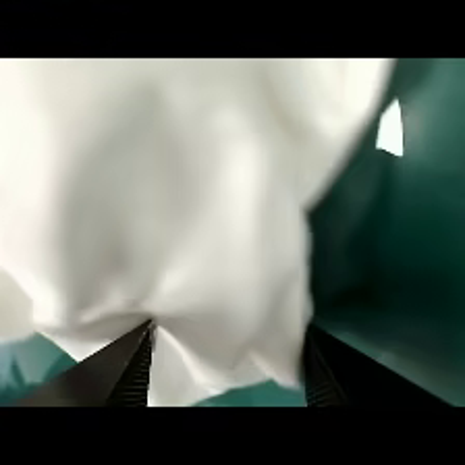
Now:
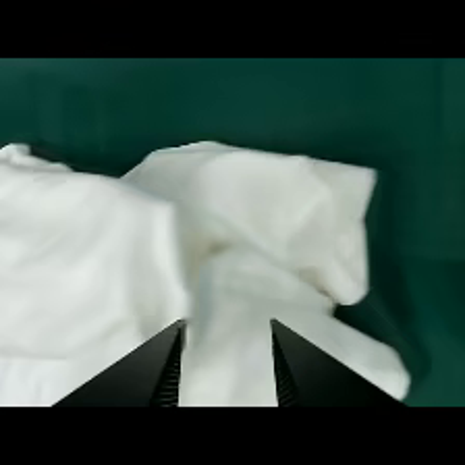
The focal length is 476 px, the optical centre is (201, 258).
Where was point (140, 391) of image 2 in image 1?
on the gripper
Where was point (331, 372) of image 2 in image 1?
on the gripper
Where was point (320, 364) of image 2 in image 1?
on the gripper
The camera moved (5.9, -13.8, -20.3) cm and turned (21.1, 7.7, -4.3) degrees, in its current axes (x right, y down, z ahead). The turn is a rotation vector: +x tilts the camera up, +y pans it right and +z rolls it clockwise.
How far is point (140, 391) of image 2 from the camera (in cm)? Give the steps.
In image 1: it moves with the camera, so can't triangulate
Estimated depth ≈ 11.3 cm
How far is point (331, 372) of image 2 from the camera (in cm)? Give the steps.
In image 1: it moves with the camera, so can't triangulate
Estimated depth ≈ 12.0 cm
